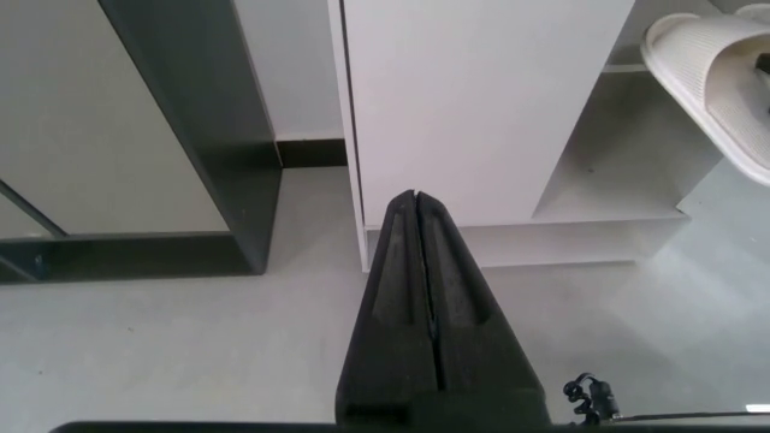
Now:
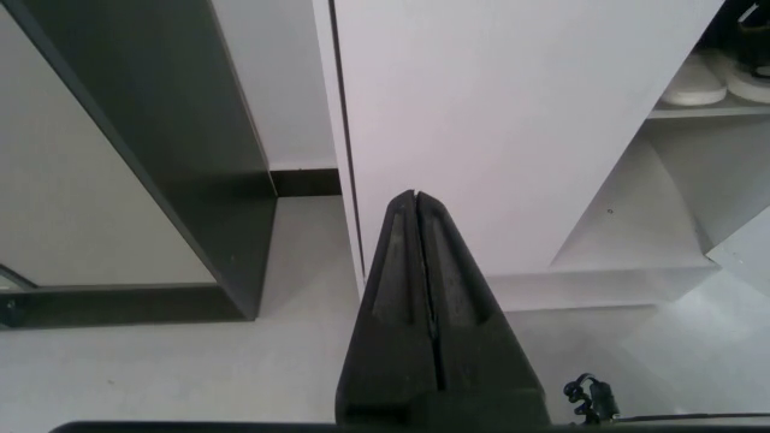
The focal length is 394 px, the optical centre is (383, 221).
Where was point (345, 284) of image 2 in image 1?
[348, 244]
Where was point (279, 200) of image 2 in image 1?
[284, 171]
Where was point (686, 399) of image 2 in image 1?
[660, 343]
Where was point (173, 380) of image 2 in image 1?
[189, 328]
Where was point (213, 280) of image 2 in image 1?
[227, 230]
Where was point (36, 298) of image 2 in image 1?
[63, 252]
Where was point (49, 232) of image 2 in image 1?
[84, 177]
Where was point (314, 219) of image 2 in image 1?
[318, 188]
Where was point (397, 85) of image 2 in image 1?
[392, 31]
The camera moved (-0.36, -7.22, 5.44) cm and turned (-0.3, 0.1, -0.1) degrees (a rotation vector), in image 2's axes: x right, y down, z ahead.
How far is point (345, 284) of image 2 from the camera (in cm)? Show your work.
Same point in image 1: (348, 244)
Lens distortion: small
Corrected for the turn = (348, 244) rotated by (0.3, -0.1, 0.1) degrees = (347, 242)
Shift in y = 242 - 284 = -42 px
Pixels from centre = 242 - 221 = 21 px
Depth = (focal length * move down - pixels from centre * move ahead) / shift = (394 * (-7.22) - 21 * 5.44) / (-42) = (-2844.68 - 114.24) / (-42) = -2958.92 / (-42) = 70.5 cm
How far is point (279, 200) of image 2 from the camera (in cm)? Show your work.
Same point in image 1: (284, 171)
Lens distortion: small
Corrected for the turn = (284, 171) rotated by (0.3, -0.1, 0.1) degrees = (283, 169)
Shift in y = 169 - 200 = -31 px
Pixels from centre = 169 - 221 = -52 px
Depth = (focal length * move down - pixels from centre * move ahead) / shift = (394 * (-7.22) - (-52) * 5.44) / (-31) = (-2844.68 - (-282.88)) / (-31) = -2561.8 / (-31) = 82.6 cm
